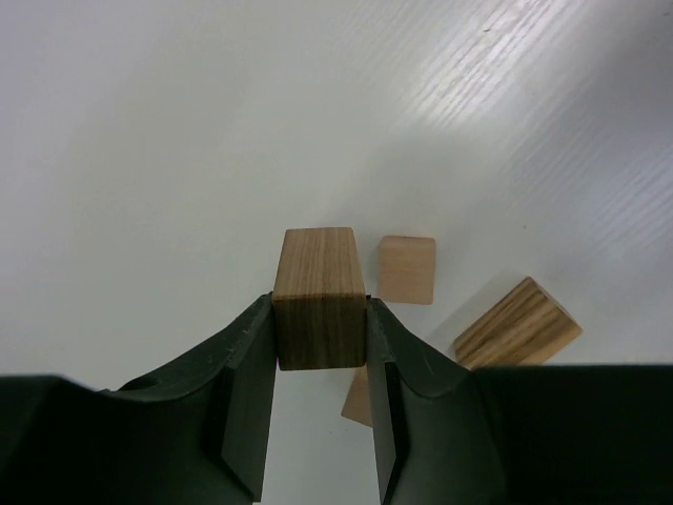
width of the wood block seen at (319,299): 30 millimeters
